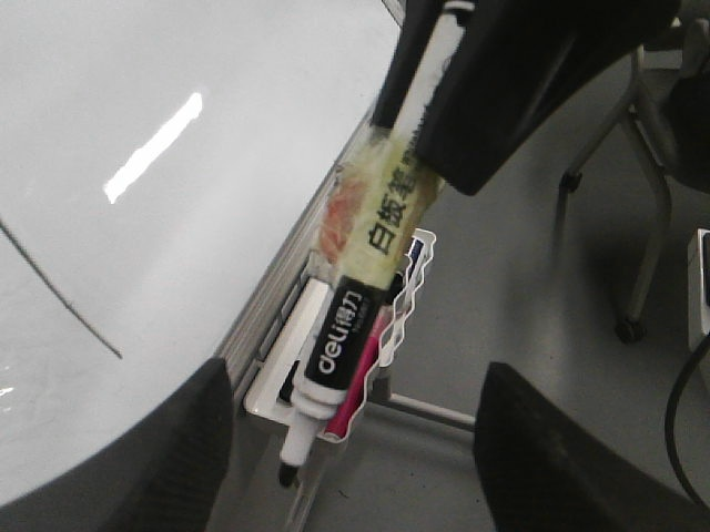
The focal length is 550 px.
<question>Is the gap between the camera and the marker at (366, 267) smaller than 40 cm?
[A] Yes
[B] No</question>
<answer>[A]</answer>
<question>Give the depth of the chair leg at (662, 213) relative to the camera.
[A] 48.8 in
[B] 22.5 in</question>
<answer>[A]</answer>
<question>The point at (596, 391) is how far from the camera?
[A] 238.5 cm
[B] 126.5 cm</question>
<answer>[B]</answer>
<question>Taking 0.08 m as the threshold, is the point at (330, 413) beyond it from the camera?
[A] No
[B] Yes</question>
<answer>[B]</answer>
